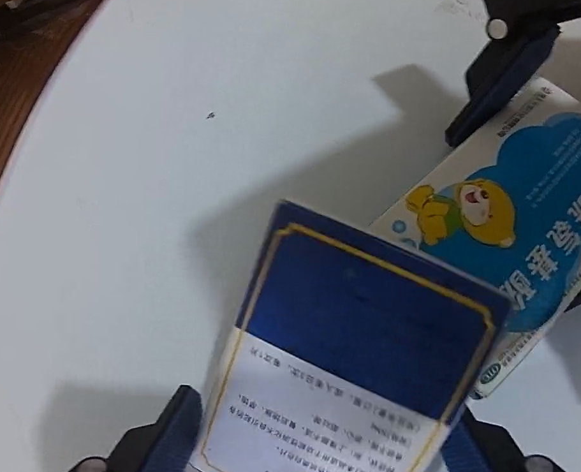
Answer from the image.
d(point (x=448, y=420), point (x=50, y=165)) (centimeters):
21.0
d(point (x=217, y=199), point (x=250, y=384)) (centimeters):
7.9
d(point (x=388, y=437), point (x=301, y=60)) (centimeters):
15.7
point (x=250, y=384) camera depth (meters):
0.095
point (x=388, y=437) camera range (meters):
0.081
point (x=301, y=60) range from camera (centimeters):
16.8
